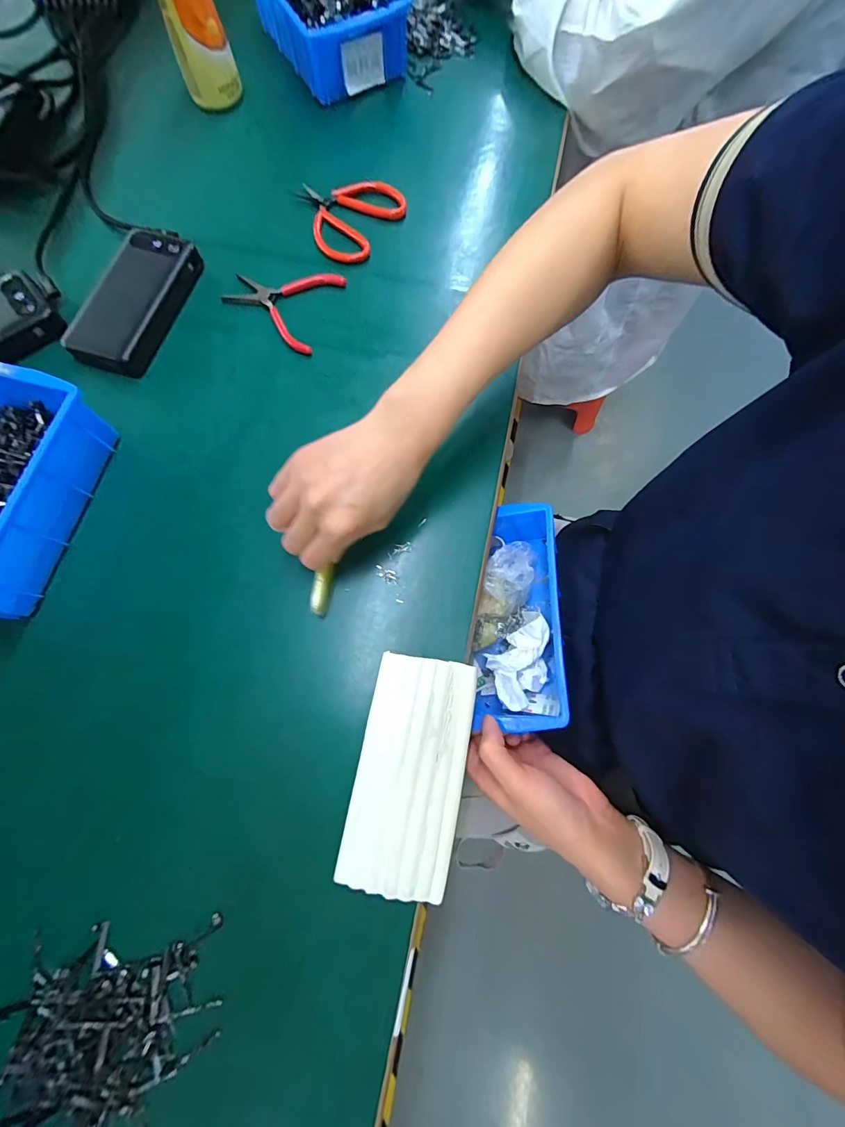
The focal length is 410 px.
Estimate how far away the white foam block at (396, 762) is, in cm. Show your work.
Edge pixels: (429, 658), (386, 900)
Actual size across the line of sight ~ 18.6 cm
Size in pixels = sqrt((429 - 386)**2 + (900 - 658)**2) = 246 px
Distance from the camera = focal length * actual size / size in pixels = 410 * 18.6 / 246 = 31.0 cm
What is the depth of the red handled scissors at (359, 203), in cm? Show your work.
Edge pixels: (297, 196), (404, 196)
Actual size across the line of sight ~ 11.7 cm
Size in pixels = 404 - 297 = 107 px
Distance from the camera = focal length * actual size / size in pixels = 410 * 11.7 / 107 = 44.8 cm
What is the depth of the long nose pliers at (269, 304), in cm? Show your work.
Edge pixels: (237, 279), (346, 279)
Actual size across the line of sight ~ 11.2 cm
Size in pixels = 346 - 237 = 109 px
Distance from the camera = focal length * actual size / size in pixels = 410 * 11.2 / 109 = 42.1 cm
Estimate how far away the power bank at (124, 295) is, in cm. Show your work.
Edge pixels: (173, 234), (96, 368)
Actual size across the line of sight ~ 15.4 cm
Size in pixels = sqrt((173 - 96)**2 + (368 - 234)**2) = 155 px
Distance from the camera = focal length * actual size / size in pixels = 410 * 15.4 / 155 = 40.7 cm
